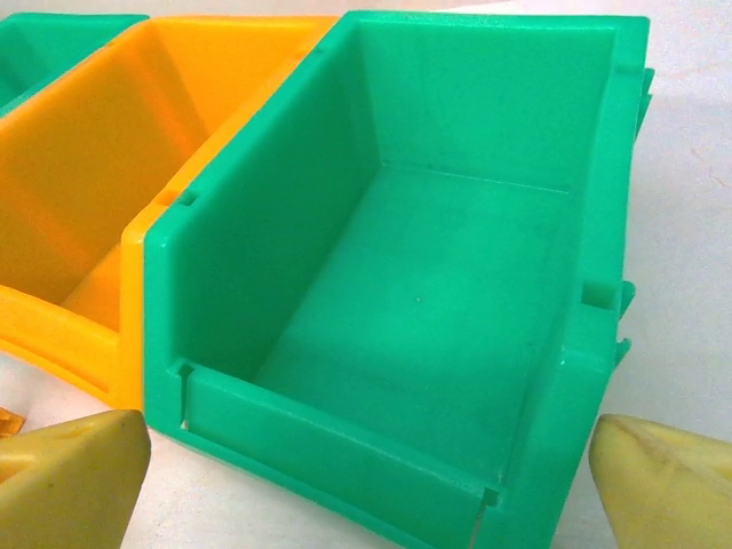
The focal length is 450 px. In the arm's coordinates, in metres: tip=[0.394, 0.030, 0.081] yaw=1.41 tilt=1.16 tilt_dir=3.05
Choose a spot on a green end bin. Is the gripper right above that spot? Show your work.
Green end bin: pixel (435, 310)
Going straight down, the gripper lands at: (383, 466)
Error right in the image: about 0.018 m
Error up in the image: about 0.073 m
Image right, in the arm's axes = (cos(yaw), sin(yaw)) = (cos(1.41), sin(1.41)) = (0.160, 0.987)
Image up, in the arm's axes = (-sin(yaw), cos(yaw)) = (-0.987, 0.160)
Move = error right * image right + error up * image up = 0.018 * (0.160, 0.987) + 0.073 * (-0.987, 0.160) = (-0.069, 0.029) m
Goal = tip + move = (0.394, 0.030) + (-0.069, 0.029) = (0.325, 0.059) m
Distance to move = sqrt((-0.069)^2 + 0.029^2) = 0.075 m
Lined up (within 0.02 m)? 0.075 >= 0.02, so no
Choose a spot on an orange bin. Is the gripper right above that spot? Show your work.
Orange bin: pixel (93, 184)
Going straight down, the gripper lands at: (383, 466)
Error right in the image: about -0.146 m
Error up in the image: about 0.143 m
Image right, in the arm's axes = (cos(yaw), sin(yaw)) = (cos(1.41), sin(1.41)) = (0.160, 0.987)
Image up, in the arm's axes = (-sin(yaw), cos(yaw)) = (-0.987, 0.160)
Move = error right * image right + error up * image up = -0.146 * (0.160, 0.987) + 0.143 * (-0.987, 0.160) = (-0.165, -0.121) m
Goal = tip + move = (0.394, 0.030) + (-0.165, -0.121) = (0.229, -0.091) m
Distance to move = sqrt((-0.165)^2 + (-0.121)^2) = 0.205 m
Lined up (within 0.02 m)? 0.205 >= 0.02, so no
